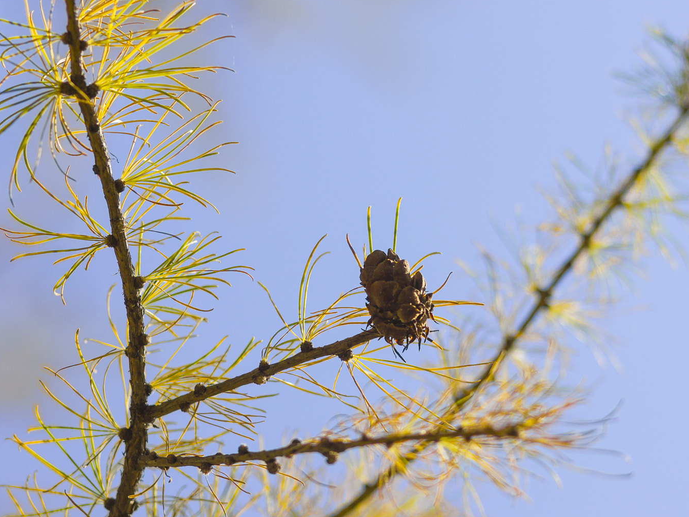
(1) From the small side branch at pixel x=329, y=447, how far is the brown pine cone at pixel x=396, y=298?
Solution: 41 mm
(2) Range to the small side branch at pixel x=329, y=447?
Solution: 225 mm
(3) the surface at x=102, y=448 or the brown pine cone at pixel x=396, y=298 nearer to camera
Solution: The brown pine cone at pixel x=396, y=298
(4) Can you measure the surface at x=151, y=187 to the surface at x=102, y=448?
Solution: 88 mm
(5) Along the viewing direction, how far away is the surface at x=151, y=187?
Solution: 279 mm
